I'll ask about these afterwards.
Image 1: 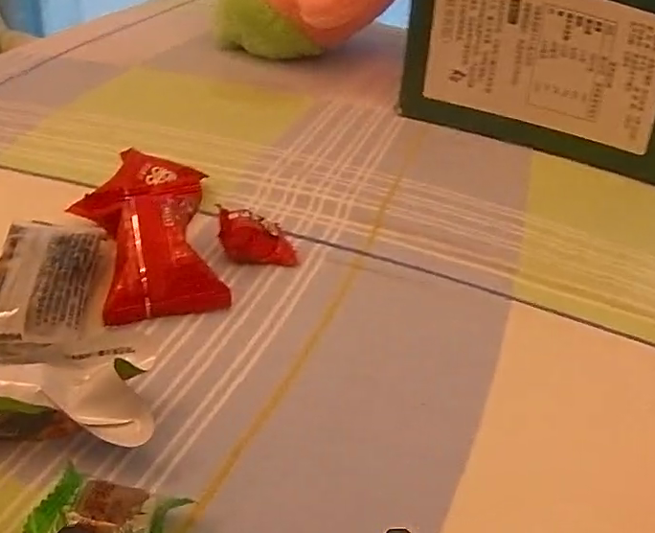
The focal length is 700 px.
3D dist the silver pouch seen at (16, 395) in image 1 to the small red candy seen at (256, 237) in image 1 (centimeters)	13.3
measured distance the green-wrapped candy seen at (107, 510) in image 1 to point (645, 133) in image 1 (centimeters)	39.0
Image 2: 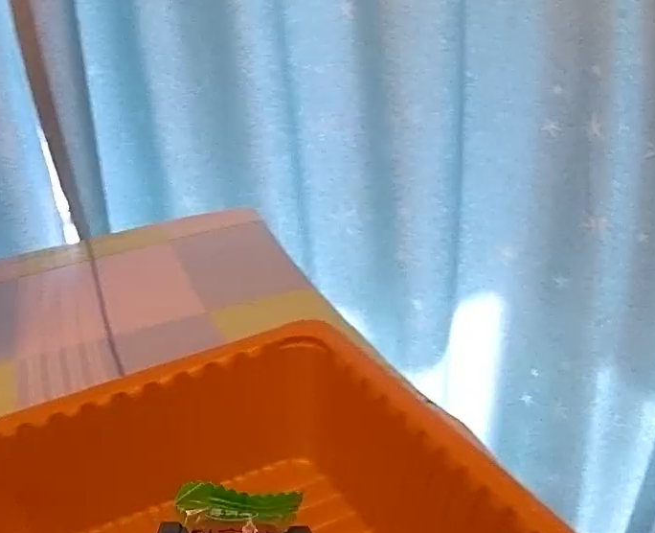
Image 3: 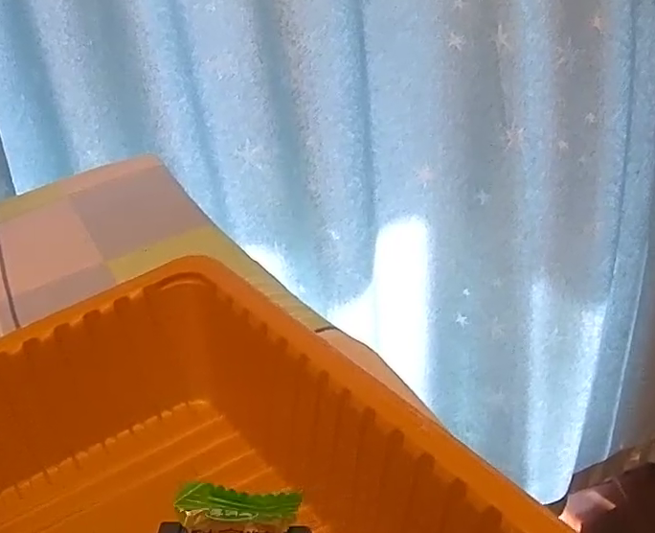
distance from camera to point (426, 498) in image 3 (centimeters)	22.4
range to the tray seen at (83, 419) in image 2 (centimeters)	32.2
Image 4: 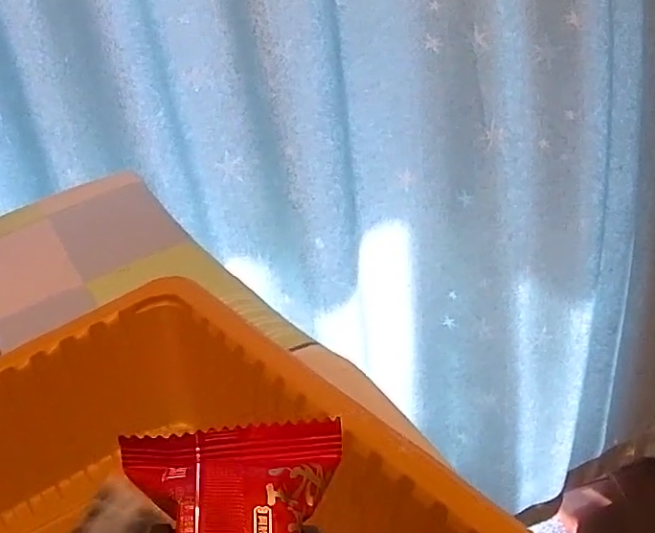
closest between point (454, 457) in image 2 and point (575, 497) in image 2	point (454, 457) in image 2
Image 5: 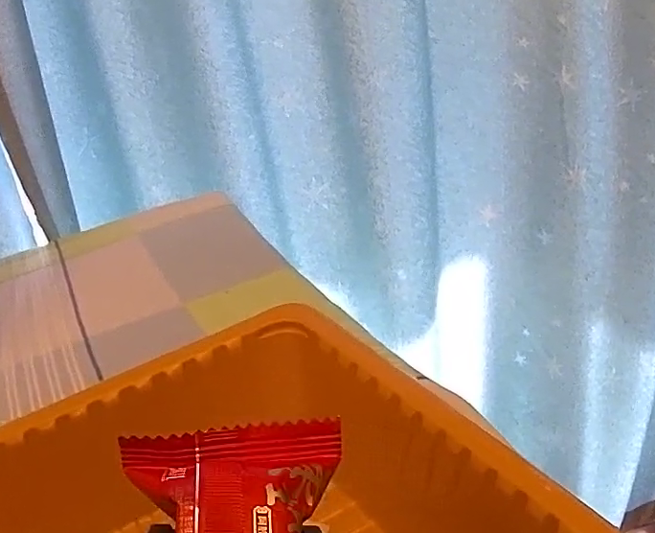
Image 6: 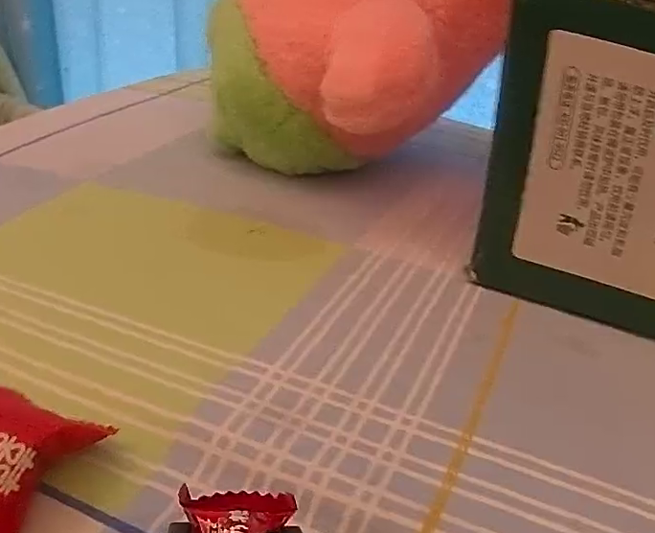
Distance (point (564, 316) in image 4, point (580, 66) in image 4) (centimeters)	32.8
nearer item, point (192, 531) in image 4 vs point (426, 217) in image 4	point (192, 531) in image 4
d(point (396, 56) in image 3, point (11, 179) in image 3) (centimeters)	43.6
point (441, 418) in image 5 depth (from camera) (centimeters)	26.7
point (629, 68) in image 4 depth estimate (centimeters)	79.2
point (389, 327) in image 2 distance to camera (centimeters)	86.0
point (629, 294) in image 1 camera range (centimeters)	32.8
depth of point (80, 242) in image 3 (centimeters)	54.6
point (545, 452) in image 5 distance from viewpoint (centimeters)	96.7
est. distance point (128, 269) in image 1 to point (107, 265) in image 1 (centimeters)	2.1
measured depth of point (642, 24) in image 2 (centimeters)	71.0
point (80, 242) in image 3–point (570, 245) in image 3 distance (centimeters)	58.4
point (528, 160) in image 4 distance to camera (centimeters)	80.8
